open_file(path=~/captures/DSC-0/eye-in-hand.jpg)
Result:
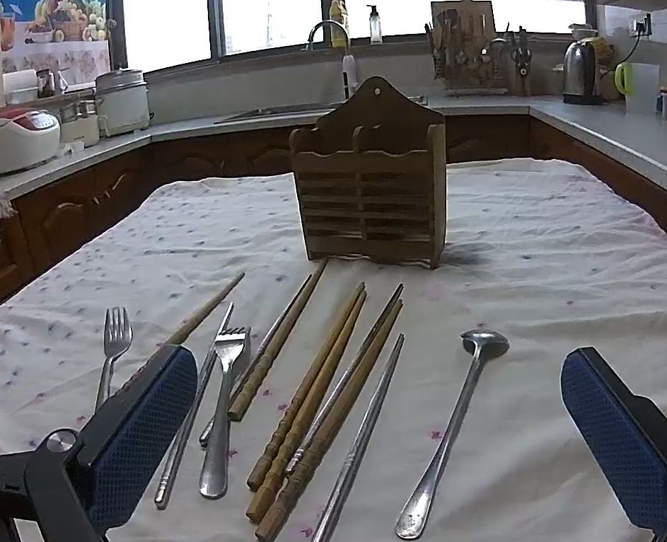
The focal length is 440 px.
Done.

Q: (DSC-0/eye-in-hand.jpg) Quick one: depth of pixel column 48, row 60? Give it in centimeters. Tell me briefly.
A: Pixel column 48, row 60 is at a depth of 164.6 centimeters.
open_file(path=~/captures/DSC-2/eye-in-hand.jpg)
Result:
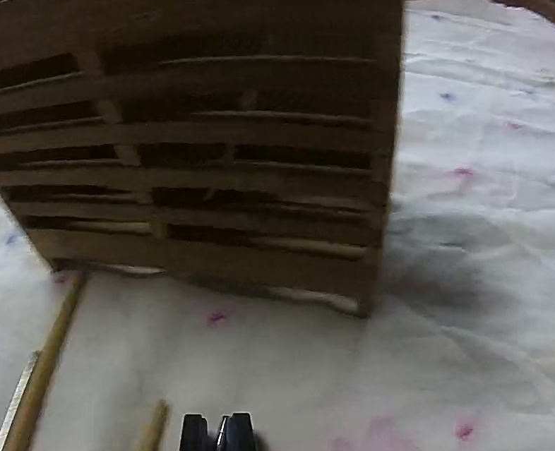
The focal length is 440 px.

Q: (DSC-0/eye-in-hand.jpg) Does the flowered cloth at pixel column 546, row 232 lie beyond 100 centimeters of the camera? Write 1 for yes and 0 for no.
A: 0
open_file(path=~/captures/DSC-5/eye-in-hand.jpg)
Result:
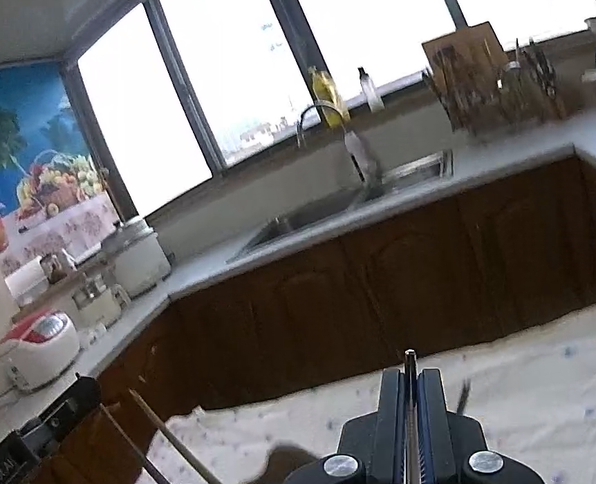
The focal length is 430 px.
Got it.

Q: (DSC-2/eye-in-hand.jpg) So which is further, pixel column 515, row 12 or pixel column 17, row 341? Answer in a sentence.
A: Between pixel column 17, row 341 and pixel column 515, row 12, the one that lies farther from the camera is pixel column 515, row 12.
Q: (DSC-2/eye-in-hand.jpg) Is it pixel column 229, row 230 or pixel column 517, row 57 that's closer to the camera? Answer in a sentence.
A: Between pixel column 229, row 230 and pixel column 517, row 57, the lens is nearest to pixel column 229, row 230.
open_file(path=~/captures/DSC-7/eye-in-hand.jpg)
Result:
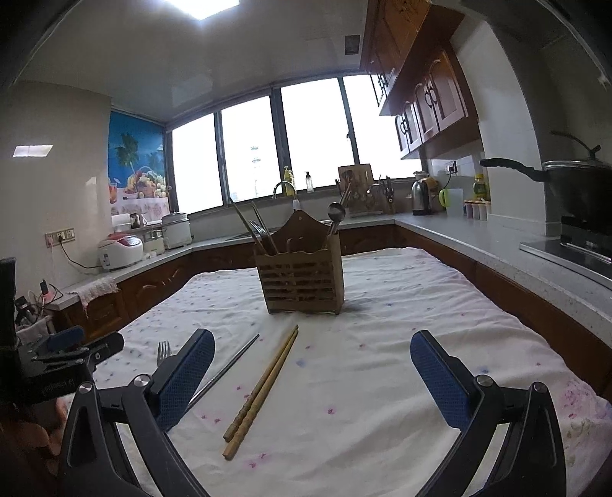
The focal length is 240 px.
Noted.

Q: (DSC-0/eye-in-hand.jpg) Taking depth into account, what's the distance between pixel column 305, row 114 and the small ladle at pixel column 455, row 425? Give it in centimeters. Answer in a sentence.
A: The distance separating pixel column 305, row 114 and the small ladle at pixel column 455, row 425 is roughly 139.9 centimeters.
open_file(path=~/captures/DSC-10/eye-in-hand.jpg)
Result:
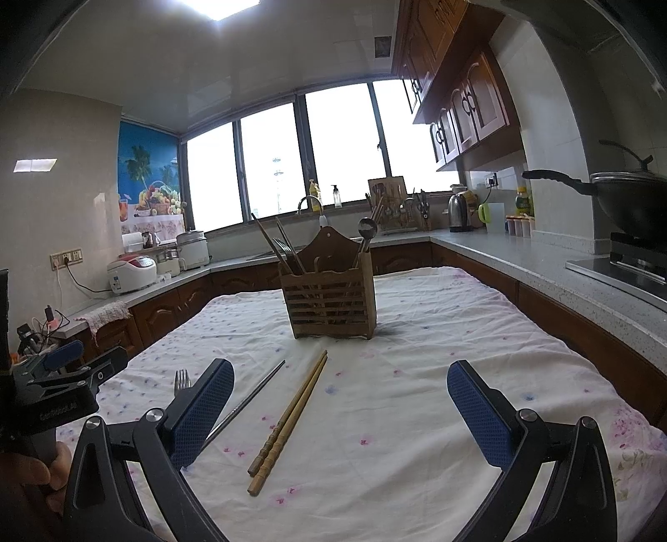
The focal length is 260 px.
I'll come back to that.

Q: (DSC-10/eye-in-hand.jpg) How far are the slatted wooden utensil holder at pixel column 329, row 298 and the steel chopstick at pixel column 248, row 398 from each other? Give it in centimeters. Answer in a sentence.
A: The distance from the slatted wooden utensil holder at pixel column 329, row 298 to the steel chopstick at pixel column 248, row 398 is 20.4 centimeters.
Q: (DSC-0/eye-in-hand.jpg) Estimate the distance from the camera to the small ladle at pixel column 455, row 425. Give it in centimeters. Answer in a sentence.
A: The z-distance from the camera to the small ladle at pixel column 455, row 425 is 23.7 centimeters.
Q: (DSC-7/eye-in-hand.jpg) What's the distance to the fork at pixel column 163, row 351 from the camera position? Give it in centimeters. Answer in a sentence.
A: Along the camera's viewing axis, the fork at pixel column 163, row 351 is 31.5 centimeters out.
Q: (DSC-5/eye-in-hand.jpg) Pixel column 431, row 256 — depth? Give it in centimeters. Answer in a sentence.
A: In camera coordinates, pixel column 431, row 256 has a depth of 117.7 centimeters.
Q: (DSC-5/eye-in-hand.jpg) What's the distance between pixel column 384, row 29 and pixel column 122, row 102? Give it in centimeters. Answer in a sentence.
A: The Euclidean distance from pixel column 384, row 29 to pixel column 122, row 102 measures 147.4 centimeters.
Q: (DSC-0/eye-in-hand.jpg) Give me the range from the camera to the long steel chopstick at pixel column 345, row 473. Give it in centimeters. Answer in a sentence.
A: The estimated depth of the long steel chopstick at pixel column 345, row 473 from the camera is 21.7 centimeters.
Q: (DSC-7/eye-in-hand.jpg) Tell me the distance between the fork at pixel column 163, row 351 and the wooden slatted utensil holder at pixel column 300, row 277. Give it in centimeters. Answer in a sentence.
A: distance from the fork at pixel column 163, row 351 to the wooden slatted utensil holder at pixel column 300, row 277 is roughly 27.4 centimeters
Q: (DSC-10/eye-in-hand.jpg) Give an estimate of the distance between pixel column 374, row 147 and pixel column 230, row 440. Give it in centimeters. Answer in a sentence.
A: The real-world distance between pixel column 374, row 147 and pixel column 230, row 440 is approximately 226.1 centimeters.
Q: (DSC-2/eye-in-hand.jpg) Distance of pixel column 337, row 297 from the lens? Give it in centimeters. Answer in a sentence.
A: The estimated depth of pixel column 337, row 297 from the camera is 15.2 centimeters.
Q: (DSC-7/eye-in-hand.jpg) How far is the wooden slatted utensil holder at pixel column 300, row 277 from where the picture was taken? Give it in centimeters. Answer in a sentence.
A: From where the picture was taken, the wooden slatted utensil holder at pixel column 300, row 277 is about 41.2 centimeters away.
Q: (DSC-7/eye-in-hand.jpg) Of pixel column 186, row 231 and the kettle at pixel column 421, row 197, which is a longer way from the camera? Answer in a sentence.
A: Comparing how far pixel column 186, row 231 and the kettle at pixel column 421, row 197 are from the camera, the farther is pixel column 186, row 231.
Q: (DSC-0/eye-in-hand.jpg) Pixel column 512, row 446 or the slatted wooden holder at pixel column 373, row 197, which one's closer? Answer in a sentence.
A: Of pixel column 512, row 446 and the slatted wooden holder at pixel column 373, row 197, the one nearer the lens is pixel column 512, row 446.
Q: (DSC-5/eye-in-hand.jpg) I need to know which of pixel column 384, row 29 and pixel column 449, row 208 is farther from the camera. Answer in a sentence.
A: Of pixel column 384, row 29 and pixel column 449, row 208, the one farther from the camera is pixel column 384, row 29.
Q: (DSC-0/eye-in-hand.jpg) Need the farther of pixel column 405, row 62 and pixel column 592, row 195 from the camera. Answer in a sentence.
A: Between pixel column 405, row 62 and pixel column 592, row 195, the one lying at greater depth is pixel column 405, row 62.
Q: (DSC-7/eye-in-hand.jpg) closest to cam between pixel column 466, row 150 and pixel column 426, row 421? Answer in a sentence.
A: Comparing pixel column 466, row 150 with pixel column 426, row 421, the nearer to the camera is pixel column 426, row 421.
